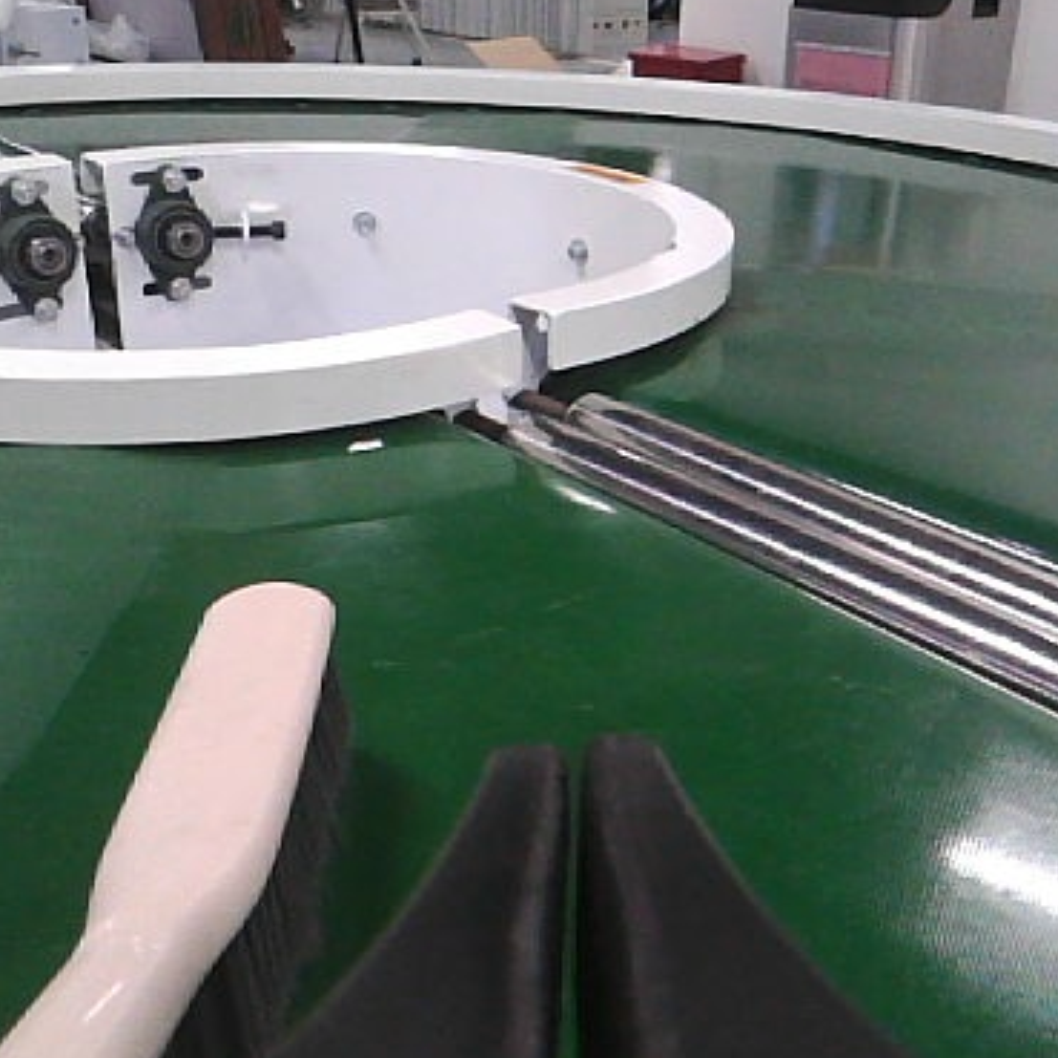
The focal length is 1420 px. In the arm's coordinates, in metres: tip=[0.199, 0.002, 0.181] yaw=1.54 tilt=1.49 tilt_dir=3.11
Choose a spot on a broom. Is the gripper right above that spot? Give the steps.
Broom: pixel (210, 867)
Spot straight below the gripper: below the image
Offset right in the image ≈ -0.068 m
Offset up in the image ≈ 0.130 m
Image right, in the arm's axes = (cos(yaw), sin(yaw)) = (cos(1.54), sin(1.54)) = (0.031, 1.000)
Image up, in the arm's axes = (-sin(yaw), cos(yaw)) = (-1.000, 0.031)
Move = offset right × image right + offset up × image up = -0.068 × (0.031, 1.000) + 0.130 × (-1.000, 0.031) = (-0.132, -0.064) m
New position = tip + move = (0.199, 0.002) + (-0.132, -0.064) = (0.067, -0.062) m
Length of the move = √((-0.132)² + (-0.064)²) = 0.147 m
Lined up (within 0.02 m)? 0.147 ≥ 0.02, so no
